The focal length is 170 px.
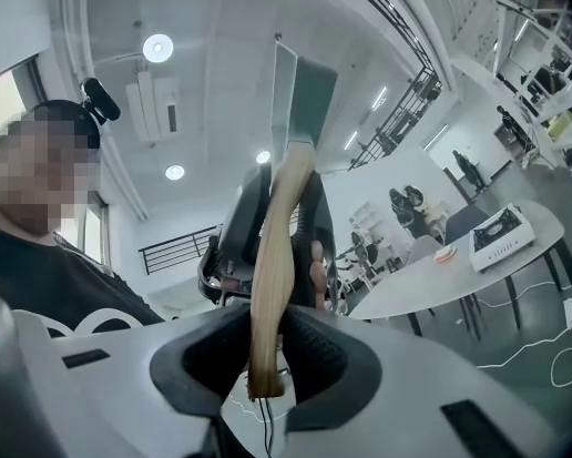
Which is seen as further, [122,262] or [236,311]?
[122,262]

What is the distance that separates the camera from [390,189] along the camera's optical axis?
12.631 feet

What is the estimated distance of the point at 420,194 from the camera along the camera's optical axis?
3.324 meters

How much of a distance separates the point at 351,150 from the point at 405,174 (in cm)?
282.0

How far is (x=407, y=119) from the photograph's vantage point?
13.005 ft

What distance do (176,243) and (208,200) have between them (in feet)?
5.512

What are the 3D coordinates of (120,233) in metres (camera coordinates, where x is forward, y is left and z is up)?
(2.727, 3.702, -0.143)

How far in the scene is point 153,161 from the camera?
3.102 meters

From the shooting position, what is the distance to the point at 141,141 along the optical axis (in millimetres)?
2591

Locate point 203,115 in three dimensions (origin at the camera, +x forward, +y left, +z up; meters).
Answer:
(3.015, 1.807, 2.551)

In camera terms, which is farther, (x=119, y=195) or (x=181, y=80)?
(x=119, y=195)

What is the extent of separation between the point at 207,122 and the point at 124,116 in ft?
6.005

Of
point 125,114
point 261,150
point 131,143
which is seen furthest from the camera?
point 261,150

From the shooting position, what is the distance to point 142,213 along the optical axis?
3654 mm

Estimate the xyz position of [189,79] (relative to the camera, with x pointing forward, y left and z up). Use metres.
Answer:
(2.227, 1.817, 2.930)

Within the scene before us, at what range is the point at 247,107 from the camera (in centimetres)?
341.0

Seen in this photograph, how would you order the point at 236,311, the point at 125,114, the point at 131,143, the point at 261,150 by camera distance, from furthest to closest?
the point at 261,150 → the point at 131,143 → the point at 125,114 → the point at 236,311

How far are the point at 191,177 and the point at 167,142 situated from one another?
123.6cm

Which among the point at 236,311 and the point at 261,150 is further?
the point at 261,150

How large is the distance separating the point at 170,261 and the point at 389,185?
590.8cm

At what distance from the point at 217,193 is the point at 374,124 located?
227.61 inches

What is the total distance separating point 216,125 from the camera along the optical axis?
3383 millimetres

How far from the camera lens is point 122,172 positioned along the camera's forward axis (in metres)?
2.515
